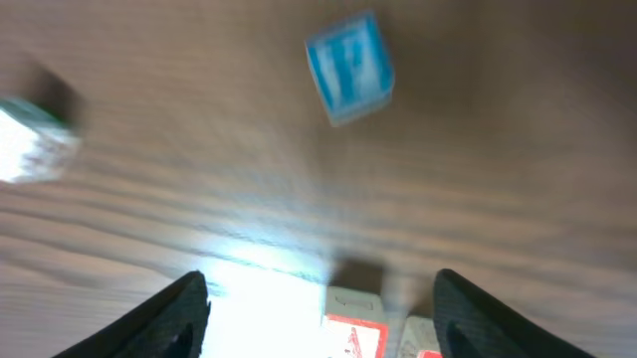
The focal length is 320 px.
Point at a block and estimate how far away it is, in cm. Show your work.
Location: (352, 322)
Edge pixels: (321, 322), (386, 322)
Size in pixels = 386 - 321 = 65 px
Actual size ≈ 3.1 cm
Distance = focal length × actual size / size in pixels = 320 × 3.1 / 65 = 15.3 cm
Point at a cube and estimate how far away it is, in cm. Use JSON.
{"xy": [419, 339], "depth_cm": 15.9}
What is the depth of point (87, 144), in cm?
18.0
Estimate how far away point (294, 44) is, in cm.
16.7
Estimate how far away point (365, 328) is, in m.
0.150
